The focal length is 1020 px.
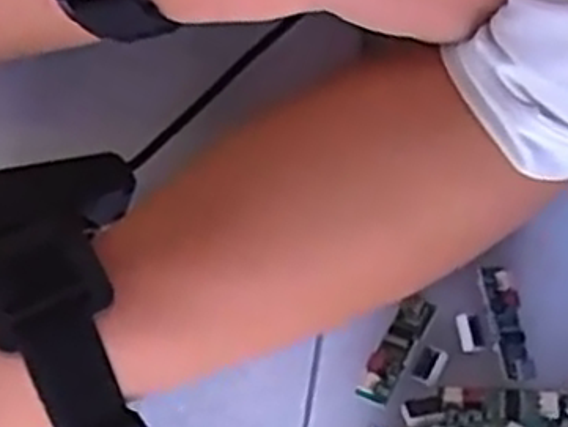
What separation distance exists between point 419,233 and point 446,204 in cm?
1.2

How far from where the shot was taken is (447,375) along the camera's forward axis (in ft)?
1.133

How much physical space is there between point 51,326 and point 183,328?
0.119 feet

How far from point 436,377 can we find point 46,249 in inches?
5.40

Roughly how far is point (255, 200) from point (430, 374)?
9.4 centimetres

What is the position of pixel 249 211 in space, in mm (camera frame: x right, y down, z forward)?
(-10, 0, 299)

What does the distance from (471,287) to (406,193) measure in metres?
0.063

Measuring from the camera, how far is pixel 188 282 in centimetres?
29.2

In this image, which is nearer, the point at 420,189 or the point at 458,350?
the point at 420,189

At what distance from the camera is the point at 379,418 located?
34.7 cm

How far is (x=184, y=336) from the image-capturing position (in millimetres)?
292

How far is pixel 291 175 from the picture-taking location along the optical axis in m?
0.302

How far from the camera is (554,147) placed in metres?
0.303

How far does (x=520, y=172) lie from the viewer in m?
0.308

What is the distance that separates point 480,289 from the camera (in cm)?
35.1

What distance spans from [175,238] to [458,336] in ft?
0.363

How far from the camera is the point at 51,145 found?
0.368 metres

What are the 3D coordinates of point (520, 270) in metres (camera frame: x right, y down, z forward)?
(0.083, 0.020, 0.358)

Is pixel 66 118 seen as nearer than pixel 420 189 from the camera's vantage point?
No

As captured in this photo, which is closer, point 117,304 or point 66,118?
point 117,304

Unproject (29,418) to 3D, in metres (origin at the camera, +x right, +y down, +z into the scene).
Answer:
(-0.070, 0.056, 0.287)
